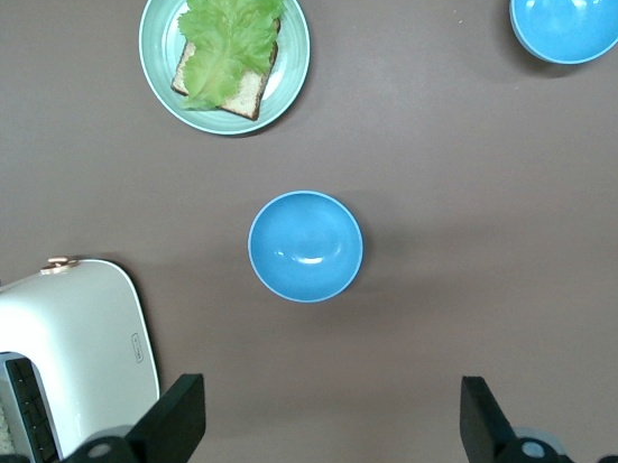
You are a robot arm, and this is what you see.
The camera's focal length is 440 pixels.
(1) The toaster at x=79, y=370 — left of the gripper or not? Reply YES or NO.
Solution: YES
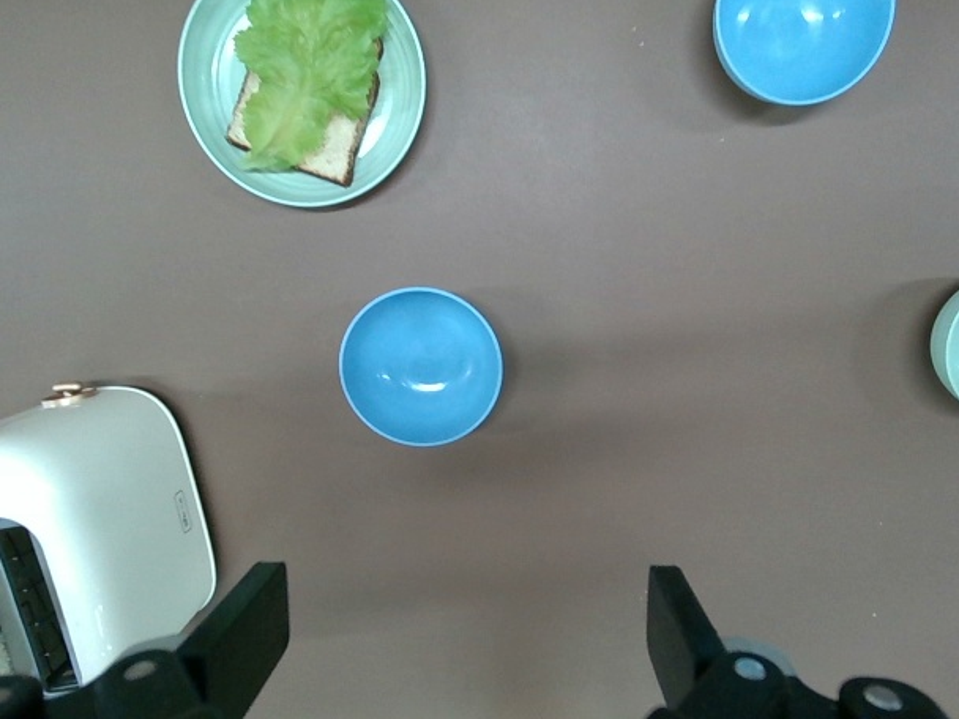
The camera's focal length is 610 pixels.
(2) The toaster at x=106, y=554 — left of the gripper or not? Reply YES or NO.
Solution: YES
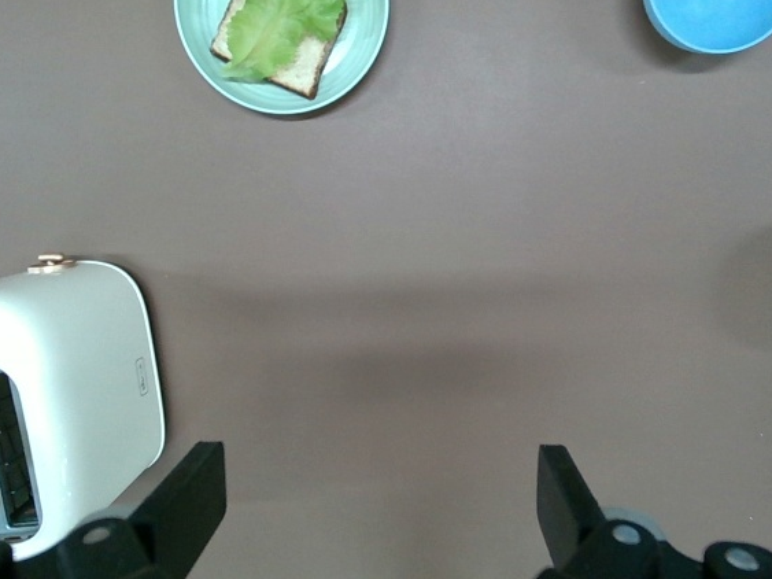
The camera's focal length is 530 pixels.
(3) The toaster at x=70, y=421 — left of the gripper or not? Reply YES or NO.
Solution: YES
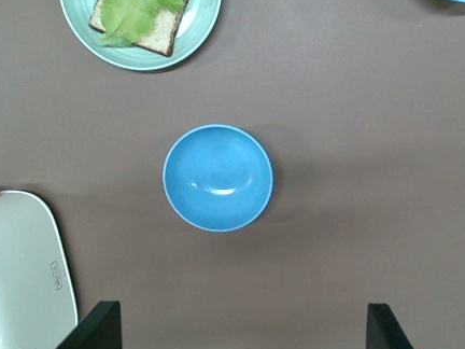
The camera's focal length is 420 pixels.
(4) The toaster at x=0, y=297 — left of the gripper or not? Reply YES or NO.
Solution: YES
